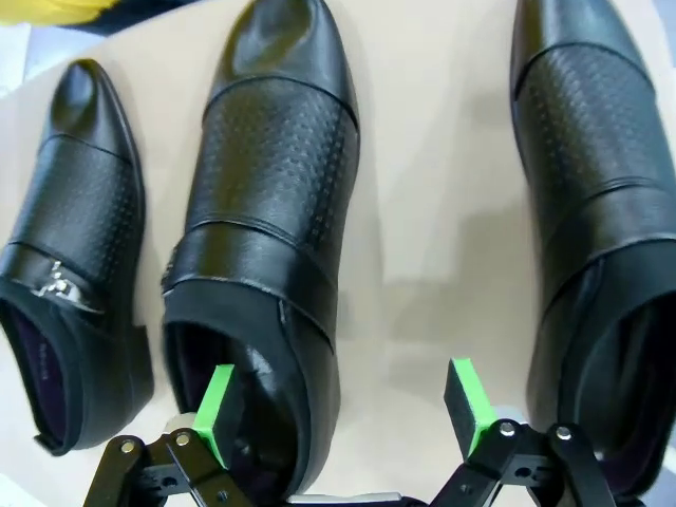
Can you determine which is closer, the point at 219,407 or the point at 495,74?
the point at 219,407

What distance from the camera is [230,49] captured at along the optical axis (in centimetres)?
17.0

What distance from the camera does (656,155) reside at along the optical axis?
0.100 m

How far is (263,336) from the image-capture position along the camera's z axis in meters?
0.125

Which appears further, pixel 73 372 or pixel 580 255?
pixel 73 372

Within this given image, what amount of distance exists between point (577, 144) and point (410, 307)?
12.4 cm

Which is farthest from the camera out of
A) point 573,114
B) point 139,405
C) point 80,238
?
point 139,405

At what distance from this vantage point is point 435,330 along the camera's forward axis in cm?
20.9

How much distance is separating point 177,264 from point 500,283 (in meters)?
0.161

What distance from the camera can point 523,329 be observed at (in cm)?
19.7

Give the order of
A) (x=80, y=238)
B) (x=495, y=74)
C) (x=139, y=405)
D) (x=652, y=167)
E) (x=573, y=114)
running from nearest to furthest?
(x=652, y=167)
(x=573, y=114)
(x=495, y=74)
(x=80, y=238)
(x=139, y=405)

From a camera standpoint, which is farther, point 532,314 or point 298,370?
point 532,314

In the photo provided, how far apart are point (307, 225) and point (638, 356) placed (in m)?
0.173

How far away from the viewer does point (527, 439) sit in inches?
3.44

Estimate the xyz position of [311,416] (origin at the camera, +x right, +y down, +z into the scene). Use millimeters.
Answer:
(-10, 59, 138)

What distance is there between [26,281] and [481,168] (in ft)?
0.852

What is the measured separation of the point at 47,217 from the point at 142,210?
0.219 ft

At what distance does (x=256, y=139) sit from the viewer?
0.151m

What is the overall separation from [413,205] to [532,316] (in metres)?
0.092

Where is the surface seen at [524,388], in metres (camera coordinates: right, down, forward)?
(0.112, 0.076, 0.202)

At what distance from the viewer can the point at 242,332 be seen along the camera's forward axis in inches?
4.81

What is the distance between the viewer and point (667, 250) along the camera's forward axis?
86 mm

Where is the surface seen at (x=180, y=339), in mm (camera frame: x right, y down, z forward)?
(-65, 32, 147)
